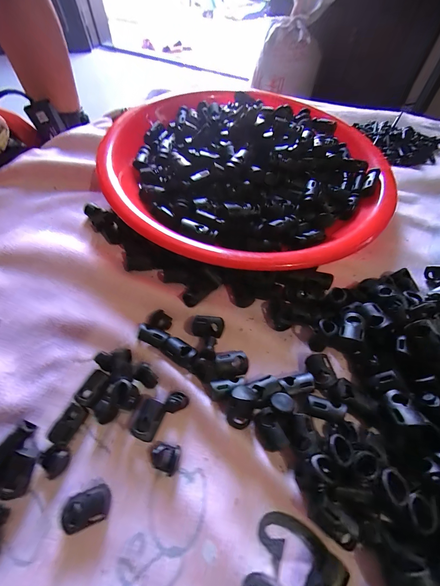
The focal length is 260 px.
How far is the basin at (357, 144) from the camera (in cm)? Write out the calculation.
Endpoints: (98, 181), (396, 181)
Physical size ≈ 27.2 cm
Apparent size = 396 - 98 = 298 px
Depth = focal length * physical size / apparent size = 260 * 27.2 / 298 = 23.7 cm
